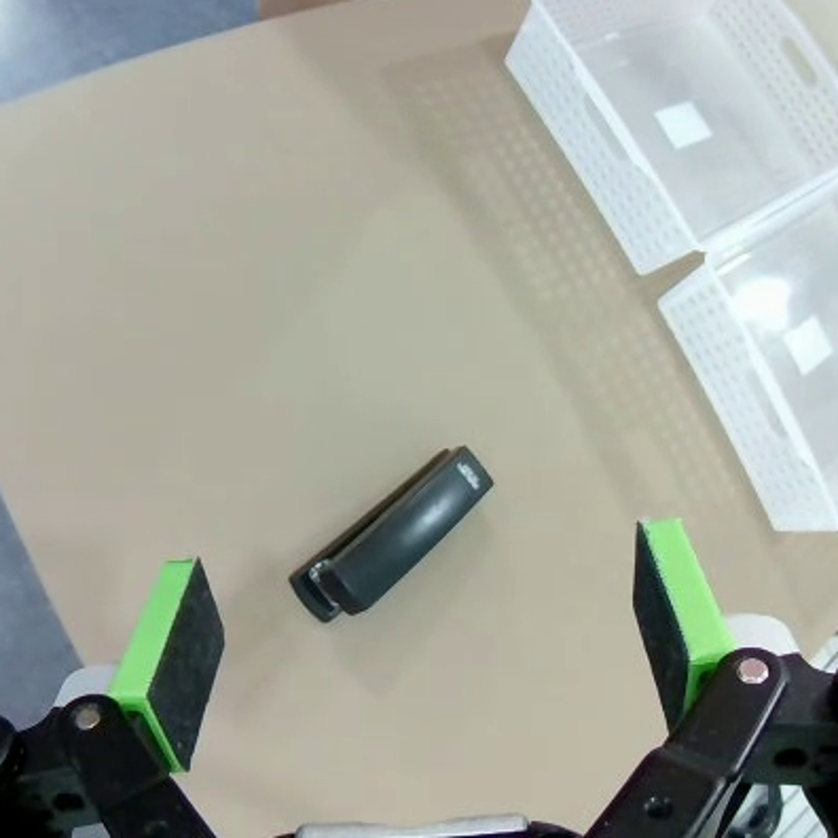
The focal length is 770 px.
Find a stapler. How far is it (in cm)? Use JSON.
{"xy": [394, 536], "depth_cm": 37.8}
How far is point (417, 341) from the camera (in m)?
0.47
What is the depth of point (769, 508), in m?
0.49
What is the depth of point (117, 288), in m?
0.43
